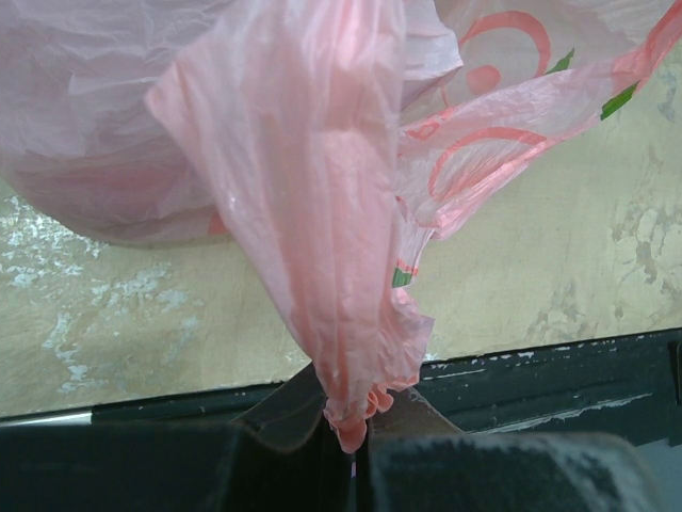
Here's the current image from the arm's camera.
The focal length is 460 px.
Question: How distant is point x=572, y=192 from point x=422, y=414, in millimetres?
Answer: ~422 mm

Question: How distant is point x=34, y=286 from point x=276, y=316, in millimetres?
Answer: ~143 mm

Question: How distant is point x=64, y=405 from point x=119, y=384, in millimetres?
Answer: ~30 mm

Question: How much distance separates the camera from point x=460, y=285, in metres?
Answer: ~0.382 m

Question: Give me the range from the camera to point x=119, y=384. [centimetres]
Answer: ~29.4 cm

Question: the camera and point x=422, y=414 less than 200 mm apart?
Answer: yes

